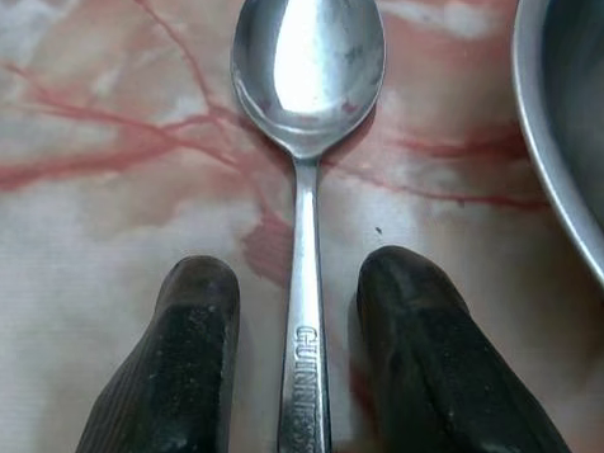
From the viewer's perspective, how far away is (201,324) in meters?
0.072

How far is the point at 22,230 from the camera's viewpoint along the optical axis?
0.122 m

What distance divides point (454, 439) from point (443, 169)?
0.273 feet

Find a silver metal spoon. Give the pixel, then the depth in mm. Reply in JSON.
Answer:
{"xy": [301, 199], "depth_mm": 121}

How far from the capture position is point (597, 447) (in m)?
0.098

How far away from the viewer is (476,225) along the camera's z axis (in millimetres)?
123

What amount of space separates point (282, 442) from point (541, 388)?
52mm

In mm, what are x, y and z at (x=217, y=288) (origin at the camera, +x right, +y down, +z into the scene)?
(-15, 11, 89)

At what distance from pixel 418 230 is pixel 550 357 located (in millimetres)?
38

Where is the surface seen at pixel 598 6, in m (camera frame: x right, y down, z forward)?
(0.073, -0.054, 0.136)

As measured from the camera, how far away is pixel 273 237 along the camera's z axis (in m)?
0.121

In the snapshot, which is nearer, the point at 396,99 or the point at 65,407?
the point at 65,407

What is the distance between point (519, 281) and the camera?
4.54 inches

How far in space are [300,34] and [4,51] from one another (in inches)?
3.61

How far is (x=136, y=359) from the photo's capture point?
0.066 metres

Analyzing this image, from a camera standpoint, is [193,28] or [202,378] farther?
[193,28]

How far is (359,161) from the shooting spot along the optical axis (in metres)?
0.132

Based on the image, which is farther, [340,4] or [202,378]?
[340,4]
